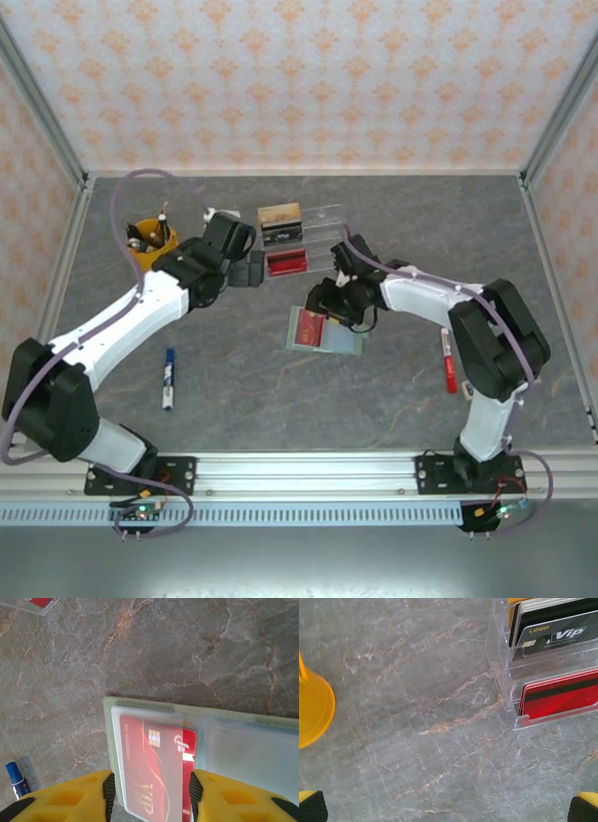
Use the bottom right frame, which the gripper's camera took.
The TCP must translate sideways to align with the tray seen at (x=498, y=679), by 5.6 centimeters to the right.
Along where the gripper points, the separation between its tips and the tray seen at (x=498, y=679) is 19.9 centimeters.
